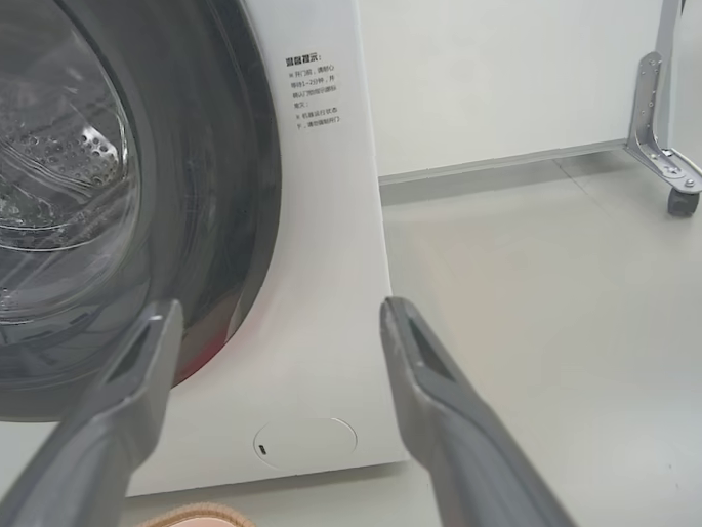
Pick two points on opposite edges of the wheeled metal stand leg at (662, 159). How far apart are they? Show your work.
Actual span ≈ 27.0 cm
Edges: (636, 83), (682, 216)
Span in pixels = √((682 − 636)² + (216 − 83)²) = 141 px
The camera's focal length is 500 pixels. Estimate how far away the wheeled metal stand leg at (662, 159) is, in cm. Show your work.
Depth = focal length × actual span / span in pixels = 500 × 27.0 / 141 = 95.7 cm
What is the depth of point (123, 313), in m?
0.431
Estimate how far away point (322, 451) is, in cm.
59.0
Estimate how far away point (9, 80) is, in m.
0.381
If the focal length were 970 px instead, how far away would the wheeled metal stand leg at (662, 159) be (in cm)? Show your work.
Depth = focal length × actual span / span in pixels = 970 × 27.0 / 141 = 185.7 cm
